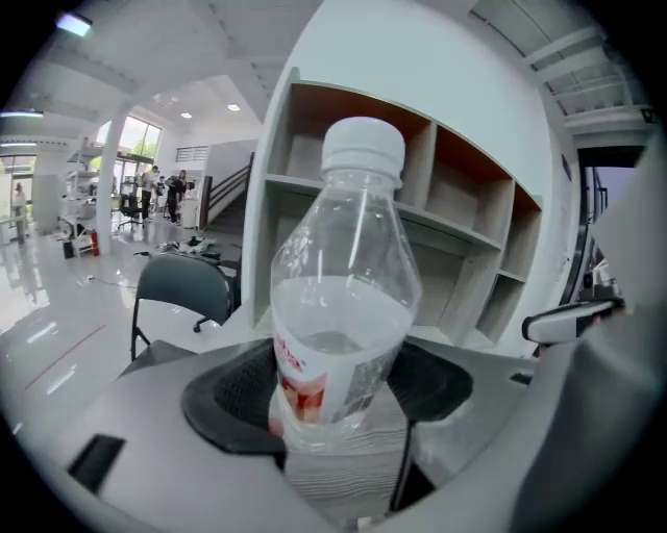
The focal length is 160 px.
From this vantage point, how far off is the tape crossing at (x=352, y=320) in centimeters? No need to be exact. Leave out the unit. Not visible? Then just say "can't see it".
can't see it
